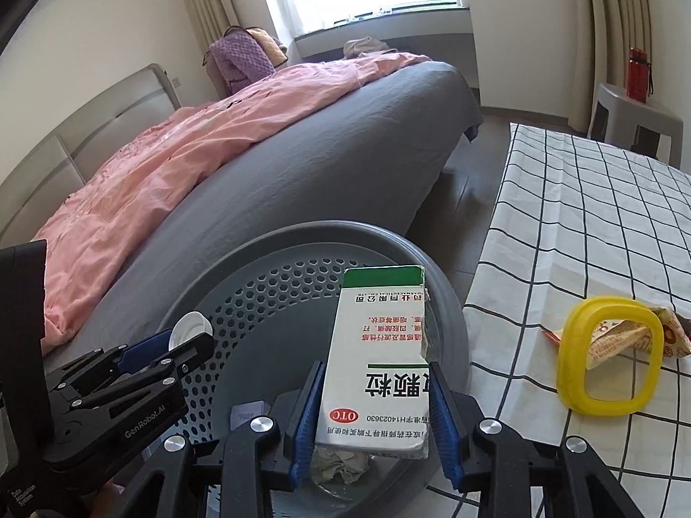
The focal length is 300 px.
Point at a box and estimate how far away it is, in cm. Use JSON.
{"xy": [375, 386], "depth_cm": 10.0}
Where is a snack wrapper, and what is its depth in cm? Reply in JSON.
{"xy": [612, 336], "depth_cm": 13.1}
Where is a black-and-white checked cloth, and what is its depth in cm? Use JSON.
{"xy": [588, 218], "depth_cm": 23.0}
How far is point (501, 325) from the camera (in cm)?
18.4
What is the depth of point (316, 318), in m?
0.341
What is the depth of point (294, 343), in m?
0.350
